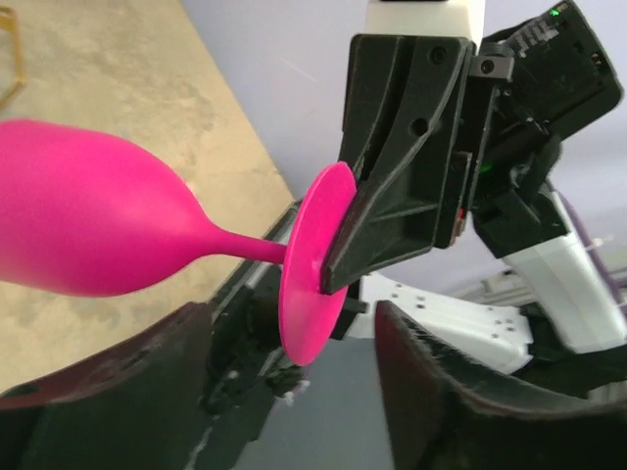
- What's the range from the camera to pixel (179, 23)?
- 602 mm.
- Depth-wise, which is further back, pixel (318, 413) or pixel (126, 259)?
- Pixel (318, 413).
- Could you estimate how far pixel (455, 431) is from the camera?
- 65 mm.
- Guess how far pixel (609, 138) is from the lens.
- 627 mm.
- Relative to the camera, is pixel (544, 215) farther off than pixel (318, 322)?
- Yes.
